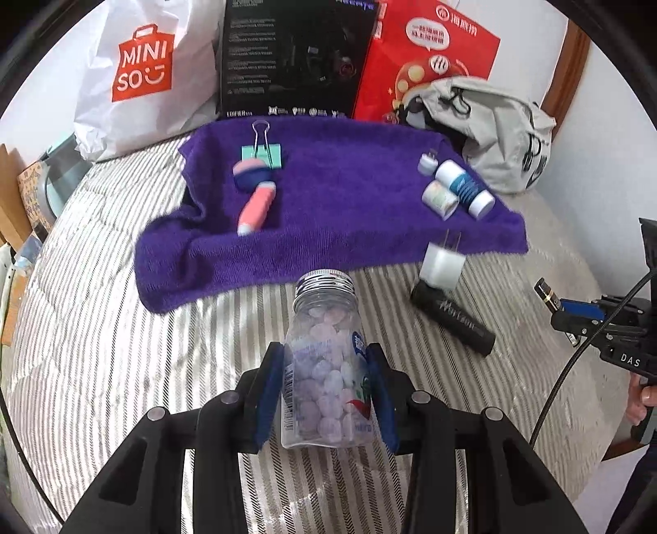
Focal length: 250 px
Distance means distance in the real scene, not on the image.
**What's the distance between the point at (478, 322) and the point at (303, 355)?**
Just about 0.147 meters.

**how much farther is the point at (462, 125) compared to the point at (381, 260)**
My estimate is 0.078 meters.

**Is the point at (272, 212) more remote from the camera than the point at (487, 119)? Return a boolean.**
False

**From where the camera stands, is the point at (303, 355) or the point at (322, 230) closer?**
The point at (303, 355), it seems.

